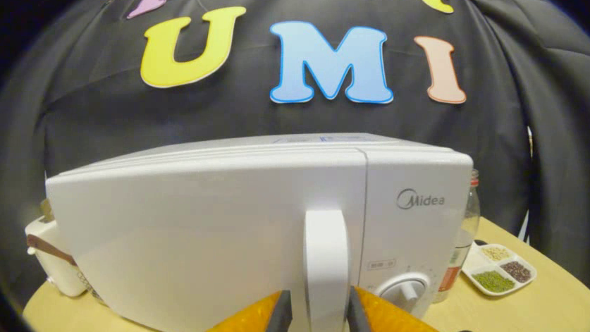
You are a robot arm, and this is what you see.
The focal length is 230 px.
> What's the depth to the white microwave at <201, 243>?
approx. 12.6 cm
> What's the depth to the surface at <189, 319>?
approx. 14.3 cm
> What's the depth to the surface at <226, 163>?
approx. 11.8 cm
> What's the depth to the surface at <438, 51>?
approx. 56.3 cm
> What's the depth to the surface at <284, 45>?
approx. 54.5 cm
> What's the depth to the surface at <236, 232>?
approx. 12.3 cm
